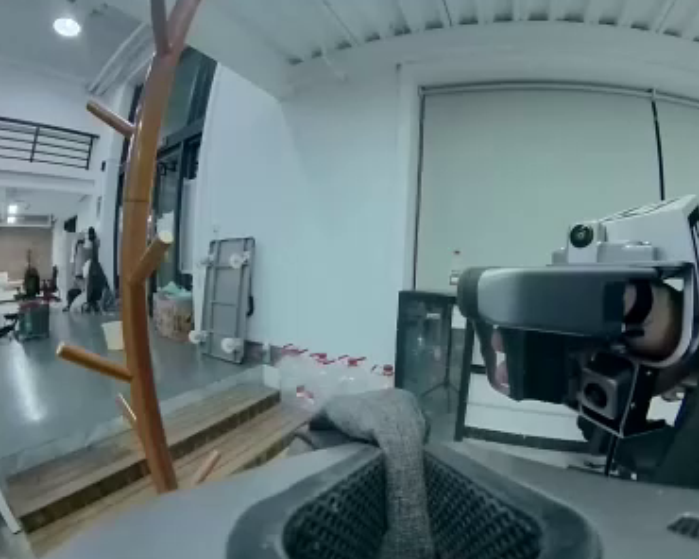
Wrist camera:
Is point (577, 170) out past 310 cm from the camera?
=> No
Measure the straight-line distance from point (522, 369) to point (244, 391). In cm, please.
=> 230
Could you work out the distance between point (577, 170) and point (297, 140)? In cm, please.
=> 220
